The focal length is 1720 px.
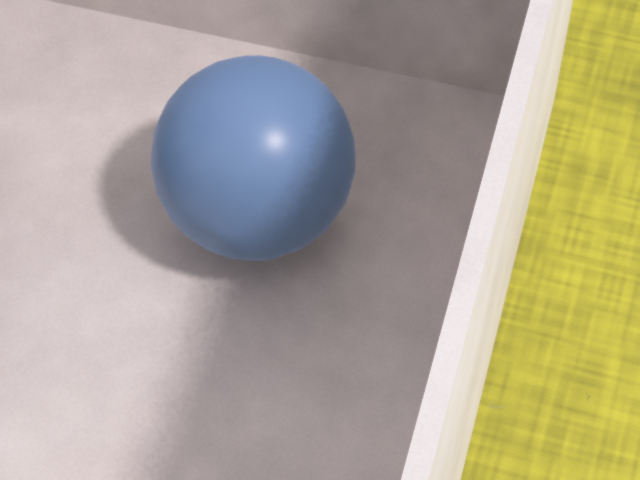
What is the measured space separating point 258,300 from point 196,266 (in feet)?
0.082

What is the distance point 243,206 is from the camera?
1.748ft

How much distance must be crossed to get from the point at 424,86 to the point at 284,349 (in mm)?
125

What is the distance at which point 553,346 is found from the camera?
22.18 inches

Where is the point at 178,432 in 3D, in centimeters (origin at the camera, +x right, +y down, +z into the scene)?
(-4.4, 6.0, 53.8)

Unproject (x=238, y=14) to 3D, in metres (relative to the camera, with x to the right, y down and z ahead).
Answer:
(-0.030, -0.082, 0.627)

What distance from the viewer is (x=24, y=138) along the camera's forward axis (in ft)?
1.996

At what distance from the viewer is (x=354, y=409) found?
544 millimetres

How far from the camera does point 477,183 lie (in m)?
0.600

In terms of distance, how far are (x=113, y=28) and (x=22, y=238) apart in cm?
10.1

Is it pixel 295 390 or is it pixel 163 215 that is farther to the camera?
pixel 163 215

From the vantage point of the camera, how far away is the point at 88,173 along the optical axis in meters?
0.600

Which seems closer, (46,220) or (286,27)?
(46,220)

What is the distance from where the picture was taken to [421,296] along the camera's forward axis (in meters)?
0.571

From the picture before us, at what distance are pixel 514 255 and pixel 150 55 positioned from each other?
159mm

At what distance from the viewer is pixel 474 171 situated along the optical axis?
0.603 metres

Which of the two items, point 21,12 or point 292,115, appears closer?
point 292,115
